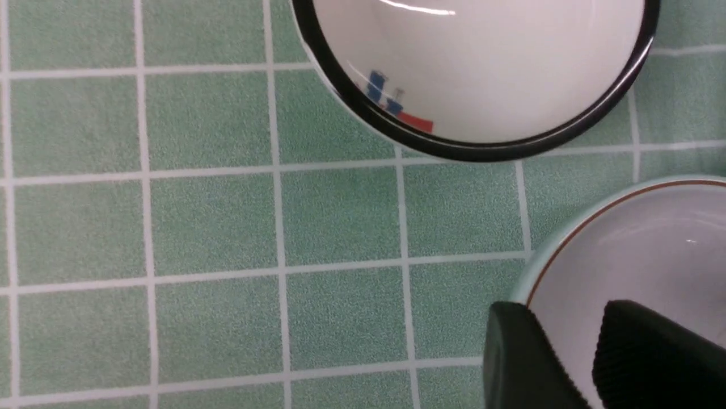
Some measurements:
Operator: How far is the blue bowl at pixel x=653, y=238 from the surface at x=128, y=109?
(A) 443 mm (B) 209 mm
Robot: B
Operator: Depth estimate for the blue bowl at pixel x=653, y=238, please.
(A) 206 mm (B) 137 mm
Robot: A
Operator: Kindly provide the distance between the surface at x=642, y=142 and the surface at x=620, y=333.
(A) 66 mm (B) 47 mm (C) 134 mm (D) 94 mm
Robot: C
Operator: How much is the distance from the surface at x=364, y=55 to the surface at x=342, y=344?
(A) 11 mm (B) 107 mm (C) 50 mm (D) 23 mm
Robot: B
